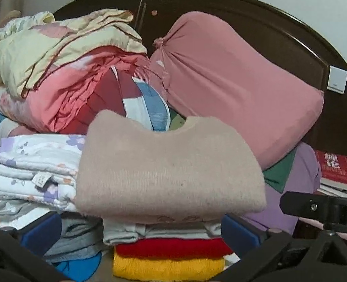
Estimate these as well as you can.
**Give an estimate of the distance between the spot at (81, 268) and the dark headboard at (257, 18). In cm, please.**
About 87.3 cm, straight-line.

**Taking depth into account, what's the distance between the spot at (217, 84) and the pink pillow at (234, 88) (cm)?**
Just about 5.4 cm.

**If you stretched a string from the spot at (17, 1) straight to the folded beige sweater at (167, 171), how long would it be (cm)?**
Estimated: 193.1 cm.

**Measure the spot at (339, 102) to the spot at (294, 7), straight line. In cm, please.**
approx 36.3 cm

